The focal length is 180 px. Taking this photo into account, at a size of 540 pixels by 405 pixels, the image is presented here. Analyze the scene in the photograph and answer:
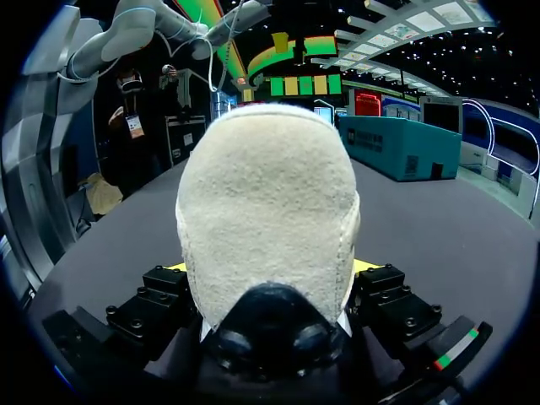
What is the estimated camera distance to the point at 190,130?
209.4cm

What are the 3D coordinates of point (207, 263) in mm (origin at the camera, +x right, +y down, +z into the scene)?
(-24, 25, 58)

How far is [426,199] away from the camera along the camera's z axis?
0.242m

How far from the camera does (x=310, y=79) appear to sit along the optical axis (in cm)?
550.6

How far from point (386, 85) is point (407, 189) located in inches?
312.99

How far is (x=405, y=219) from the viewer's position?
7.72 inches

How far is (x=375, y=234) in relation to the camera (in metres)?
0.178

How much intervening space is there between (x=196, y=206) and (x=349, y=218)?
0.184 ft

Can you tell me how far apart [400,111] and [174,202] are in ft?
26.210

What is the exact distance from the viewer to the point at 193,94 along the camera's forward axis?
4176 mm

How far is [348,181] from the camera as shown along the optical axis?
6.2cm

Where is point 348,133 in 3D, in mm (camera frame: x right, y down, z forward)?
(257, -210, 560)

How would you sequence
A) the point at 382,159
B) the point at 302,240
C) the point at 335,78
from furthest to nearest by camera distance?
the point at 335,78
the point at 382,159
the point at 302,240

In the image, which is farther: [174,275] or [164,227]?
[164,227]

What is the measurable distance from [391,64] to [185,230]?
8.218 m

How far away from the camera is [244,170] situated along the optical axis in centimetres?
5.8

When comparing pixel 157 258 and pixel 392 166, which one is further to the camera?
pixel 392 166
